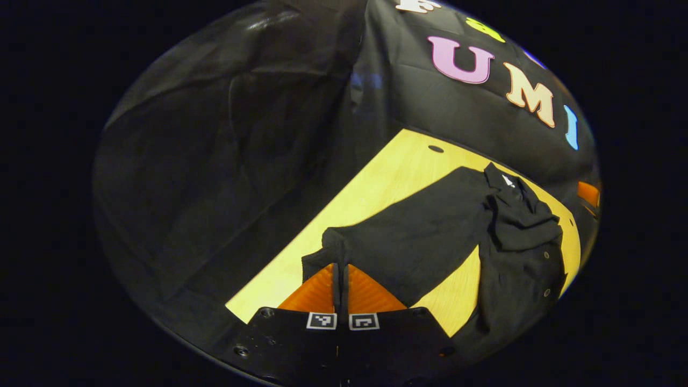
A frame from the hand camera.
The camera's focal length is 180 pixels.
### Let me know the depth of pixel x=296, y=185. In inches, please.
It's about 20.5 inches away.

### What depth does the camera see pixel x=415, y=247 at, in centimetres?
It's about 17.4 centimetres away.

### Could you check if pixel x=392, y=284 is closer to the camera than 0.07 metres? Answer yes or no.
no

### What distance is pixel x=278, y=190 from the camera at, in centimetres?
Roughly 43.9 centimetres.

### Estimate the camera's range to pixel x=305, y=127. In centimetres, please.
I'd say 45.4 centimetres.

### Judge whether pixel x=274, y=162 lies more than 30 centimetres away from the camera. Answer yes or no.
yes

